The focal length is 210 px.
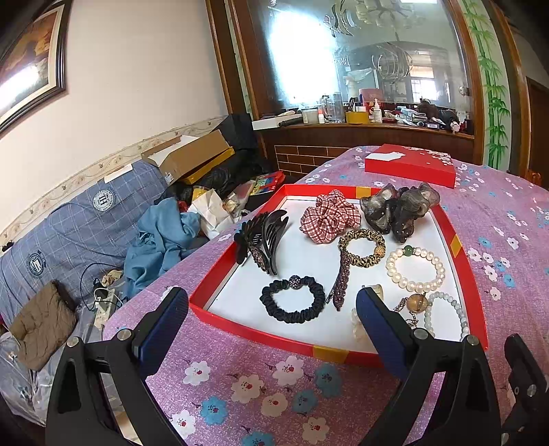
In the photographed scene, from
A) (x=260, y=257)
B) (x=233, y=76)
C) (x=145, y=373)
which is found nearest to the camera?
(x=145, y=373)

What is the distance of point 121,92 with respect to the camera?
2.958 ft

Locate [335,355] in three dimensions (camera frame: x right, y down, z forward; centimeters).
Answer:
(4.3, 8.7, 12.4)

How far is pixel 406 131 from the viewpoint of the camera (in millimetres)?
664

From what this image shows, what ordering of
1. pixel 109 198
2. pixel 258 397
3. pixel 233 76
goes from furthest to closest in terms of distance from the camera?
pixel 233 76 > pixel 109 198 > pixel 258 397

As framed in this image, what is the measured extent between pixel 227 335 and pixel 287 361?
0.061 metres

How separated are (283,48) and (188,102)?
0.798m

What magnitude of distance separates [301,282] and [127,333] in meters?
0.167

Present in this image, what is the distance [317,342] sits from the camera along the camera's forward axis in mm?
153

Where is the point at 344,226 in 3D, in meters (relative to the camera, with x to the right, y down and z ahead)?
(0.086, -0.003, 0.244)

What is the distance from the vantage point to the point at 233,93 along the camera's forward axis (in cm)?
126.3

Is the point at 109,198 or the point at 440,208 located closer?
the point at 440,208

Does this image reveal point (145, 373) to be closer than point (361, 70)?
Yes

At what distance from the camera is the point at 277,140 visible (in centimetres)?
119.2

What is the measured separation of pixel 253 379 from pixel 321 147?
3.398 feet

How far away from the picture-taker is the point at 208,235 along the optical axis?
2.873 feet

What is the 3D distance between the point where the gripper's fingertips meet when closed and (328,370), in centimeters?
8.3

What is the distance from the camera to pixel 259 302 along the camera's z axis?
0.202m

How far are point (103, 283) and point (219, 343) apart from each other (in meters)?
1.013

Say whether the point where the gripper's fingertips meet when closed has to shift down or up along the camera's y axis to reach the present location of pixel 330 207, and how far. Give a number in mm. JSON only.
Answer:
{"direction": "up", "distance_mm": 62}

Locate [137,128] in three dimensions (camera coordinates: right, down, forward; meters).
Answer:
(-0.910, -0.679, 1.088)

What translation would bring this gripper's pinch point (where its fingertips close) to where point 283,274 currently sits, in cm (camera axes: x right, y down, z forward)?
(1.2, 1.4, 9.5)

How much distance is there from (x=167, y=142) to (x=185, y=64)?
2.261ft

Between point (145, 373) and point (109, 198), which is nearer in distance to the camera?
point (145, 373)

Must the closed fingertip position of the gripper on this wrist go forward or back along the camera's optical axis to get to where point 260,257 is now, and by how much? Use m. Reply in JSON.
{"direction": "forward", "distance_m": 0.091}

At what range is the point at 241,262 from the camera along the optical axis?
0.818ft

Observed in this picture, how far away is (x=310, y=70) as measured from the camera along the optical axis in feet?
3.253
